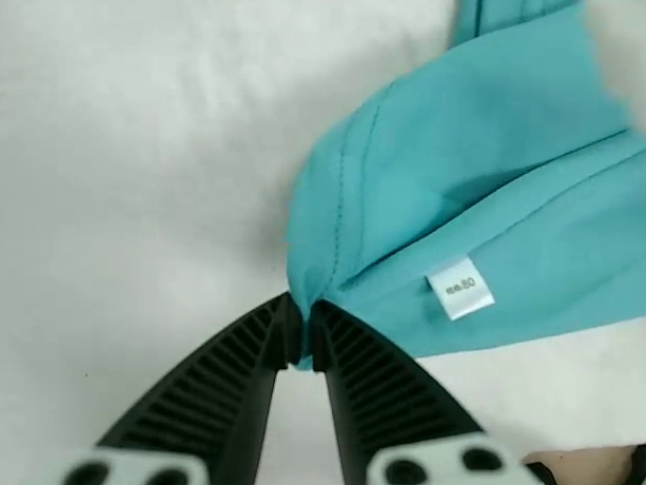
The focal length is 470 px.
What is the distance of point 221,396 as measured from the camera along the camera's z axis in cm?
9.3

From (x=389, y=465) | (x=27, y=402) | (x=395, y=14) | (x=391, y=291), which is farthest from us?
(x=27, y=402)

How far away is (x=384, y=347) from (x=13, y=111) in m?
0.154

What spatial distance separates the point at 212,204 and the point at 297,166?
0.035m

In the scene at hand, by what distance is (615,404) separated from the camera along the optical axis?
7.59 inches

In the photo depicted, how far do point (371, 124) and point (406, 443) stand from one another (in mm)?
102

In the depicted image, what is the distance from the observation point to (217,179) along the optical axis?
0.172m

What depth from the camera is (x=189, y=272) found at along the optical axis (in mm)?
186

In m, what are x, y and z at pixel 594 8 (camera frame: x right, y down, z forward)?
(0.084, -0.072, 0.146)

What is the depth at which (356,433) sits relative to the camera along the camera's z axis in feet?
0.278

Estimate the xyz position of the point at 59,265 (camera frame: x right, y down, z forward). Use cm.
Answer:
(-10.3, 0.9, 18.9)

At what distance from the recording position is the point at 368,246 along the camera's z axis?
0.167 m

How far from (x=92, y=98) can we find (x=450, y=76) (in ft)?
0.396

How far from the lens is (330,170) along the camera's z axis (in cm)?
15.3

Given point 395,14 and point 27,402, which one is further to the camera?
point 27,402

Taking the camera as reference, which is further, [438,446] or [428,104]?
[428,104]

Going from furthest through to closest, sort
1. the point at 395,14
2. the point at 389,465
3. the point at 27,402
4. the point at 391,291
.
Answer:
the point at 27,402
the point at 391,291
the point at 395,14
the point at 389,465

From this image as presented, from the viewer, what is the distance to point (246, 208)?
0.175 m

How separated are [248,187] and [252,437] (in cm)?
9.7

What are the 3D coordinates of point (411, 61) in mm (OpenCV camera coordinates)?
(29, -58, 154)

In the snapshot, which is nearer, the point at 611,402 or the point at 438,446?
the point at 438,446

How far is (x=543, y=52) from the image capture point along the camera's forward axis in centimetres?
14.6

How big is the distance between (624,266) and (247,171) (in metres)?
0.140
